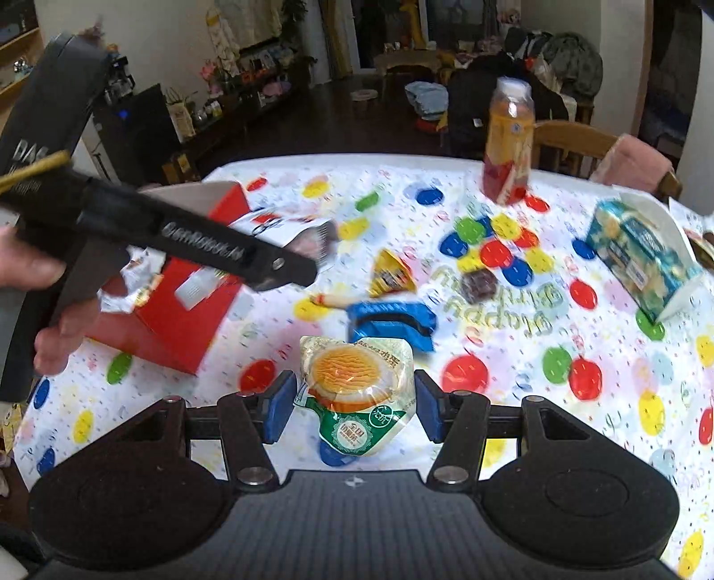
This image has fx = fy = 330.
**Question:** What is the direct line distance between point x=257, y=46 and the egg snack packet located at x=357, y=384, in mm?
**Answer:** 4216

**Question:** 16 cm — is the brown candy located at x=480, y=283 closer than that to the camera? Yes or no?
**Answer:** no

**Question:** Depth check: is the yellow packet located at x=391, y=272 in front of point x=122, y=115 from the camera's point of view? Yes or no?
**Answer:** yes

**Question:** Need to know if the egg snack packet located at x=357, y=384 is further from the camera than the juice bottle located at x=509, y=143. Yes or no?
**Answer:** no

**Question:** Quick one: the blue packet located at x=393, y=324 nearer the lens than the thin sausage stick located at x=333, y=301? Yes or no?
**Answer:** yes

